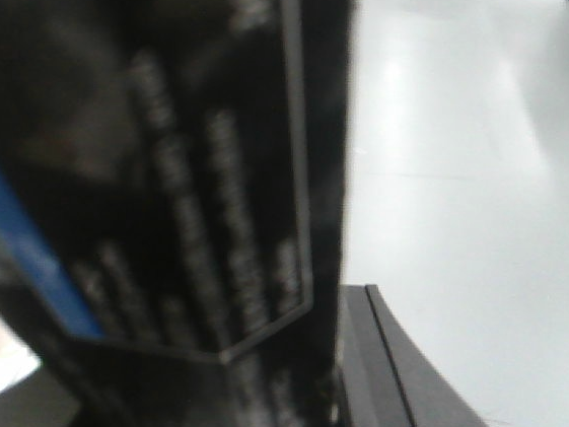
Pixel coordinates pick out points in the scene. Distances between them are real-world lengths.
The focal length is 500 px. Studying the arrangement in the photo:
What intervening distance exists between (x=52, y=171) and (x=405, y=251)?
146.8 cm

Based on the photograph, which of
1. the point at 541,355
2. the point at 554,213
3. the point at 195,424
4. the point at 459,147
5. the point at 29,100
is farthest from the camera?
the point at 459,147

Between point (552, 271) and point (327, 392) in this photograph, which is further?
point (552, 271)

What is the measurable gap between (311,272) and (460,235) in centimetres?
155.5

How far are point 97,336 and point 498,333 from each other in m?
1.35

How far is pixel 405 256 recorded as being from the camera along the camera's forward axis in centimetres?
144.3

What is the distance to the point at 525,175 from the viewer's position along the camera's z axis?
1749 mm

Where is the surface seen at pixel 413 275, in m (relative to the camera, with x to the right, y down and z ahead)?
(0.351, 0.168, 1.392)

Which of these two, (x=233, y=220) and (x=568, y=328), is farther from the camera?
(x=568, y=328)

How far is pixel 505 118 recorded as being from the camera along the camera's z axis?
203.7 centimetres

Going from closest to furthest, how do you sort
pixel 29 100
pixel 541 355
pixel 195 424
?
pixel 29 100
pixel 195 424
pixel 541 355

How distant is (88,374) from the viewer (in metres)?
0.06

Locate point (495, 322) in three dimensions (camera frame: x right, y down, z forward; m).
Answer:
(0.523, 0.269, 1.288)

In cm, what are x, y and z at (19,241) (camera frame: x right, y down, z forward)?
(-2.5, 0.3, 4.7)

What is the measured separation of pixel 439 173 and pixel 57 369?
70.28 inches

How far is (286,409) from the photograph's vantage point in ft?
0.22

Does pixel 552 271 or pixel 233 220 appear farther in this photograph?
pixel 552 271

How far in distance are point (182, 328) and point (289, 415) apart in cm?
2.3

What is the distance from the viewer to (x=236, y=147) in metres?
0.04

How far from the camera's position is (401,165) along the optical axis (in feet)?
5.83

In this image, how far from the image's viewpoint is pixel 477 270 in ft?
4.65

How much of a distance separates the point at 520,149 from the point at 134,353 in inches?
79.89

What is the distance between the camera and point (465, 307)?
1318mm
